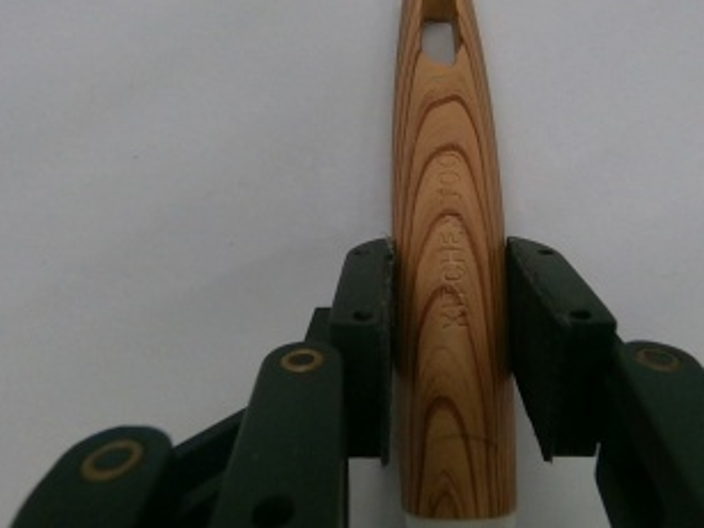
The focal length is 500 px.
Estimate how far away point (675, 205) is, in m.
0.119
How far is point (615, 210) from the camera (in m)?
0.118
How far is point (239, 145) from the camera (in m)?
0.121
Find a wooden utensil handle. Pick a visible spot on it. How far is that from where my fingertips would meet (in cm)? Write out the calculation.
Where the fingertips would meet: at (439, 285), depth ≈ 11.4 cm
Wooden utensil handle: at (450, 184), depth ≈ 9.2 cm
Ahead = object depth - fingertip depth = 9.2 - 11.4 = -2.2 cm
Right of the fingertips ≈ 0.0 cm
Down from the fingertips ≈ -2.0 cm
Distance = √(ahead² + right² + down²) = √((-2.2)² + 0.0² + (-2.0)²) = 3.0 cm
